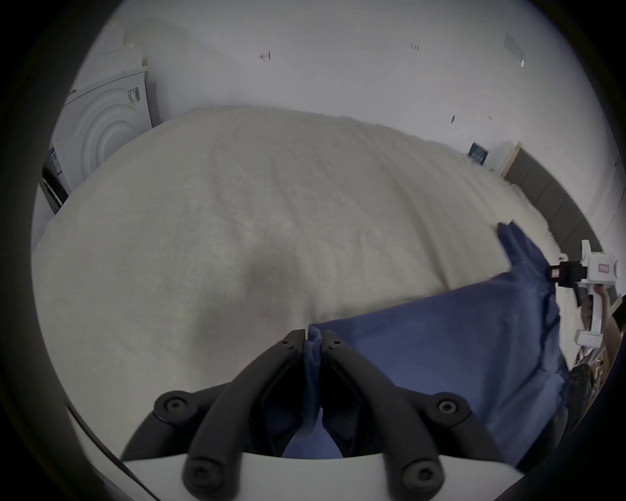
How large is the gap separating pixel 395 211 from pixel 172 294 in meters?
0.284

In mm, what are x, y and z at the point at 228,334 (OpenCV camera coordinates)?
(-66, 65, 125)

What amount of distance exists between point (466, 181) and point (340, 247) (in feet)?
1.834

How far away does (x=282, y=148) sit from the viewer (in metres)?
0.315

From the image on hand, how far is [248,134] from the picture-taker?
35.7 centimetres

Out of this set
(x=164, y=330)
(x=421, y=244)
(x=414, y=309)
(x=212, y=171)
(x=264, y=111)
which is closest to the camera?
(x=164, y=330)

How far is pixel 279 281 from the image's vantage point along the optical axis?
0.520ft

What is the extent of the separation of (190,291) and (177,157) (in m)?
0.308

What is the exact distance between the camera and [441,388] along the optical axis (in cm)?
10.3

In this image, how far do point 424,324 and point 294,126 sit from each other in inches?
20.95

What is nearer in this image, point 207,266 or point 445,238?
point 207,266

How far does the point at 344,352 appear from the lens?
7.5 cm

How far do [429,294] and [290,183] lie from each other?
0.727ft

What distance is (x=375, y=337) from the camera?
0.132 meters

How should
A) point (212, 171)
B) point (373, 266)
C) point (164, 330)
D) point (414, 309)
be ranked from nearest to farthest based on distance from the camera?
point (164, 330), point (414, 309), point (373, 266), point (212, 171)

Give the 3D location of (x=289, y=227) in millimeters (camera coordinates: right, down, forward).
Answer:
(-26, -25, 196)

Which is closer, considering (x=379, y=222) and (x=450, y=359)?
(x=450, y=359)

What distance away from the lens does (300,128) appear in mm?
426

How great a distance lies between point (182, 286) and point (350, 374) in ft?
0.511

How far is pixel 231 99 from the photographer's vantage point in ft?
2.076

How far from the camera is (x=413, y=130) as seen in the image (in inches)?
28.95

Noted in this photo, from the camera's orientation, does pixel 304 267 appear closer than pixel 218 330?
No

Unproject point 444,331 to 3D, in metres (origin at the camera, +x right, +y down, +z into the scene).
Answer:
(0.124, 0.076, 0.136)
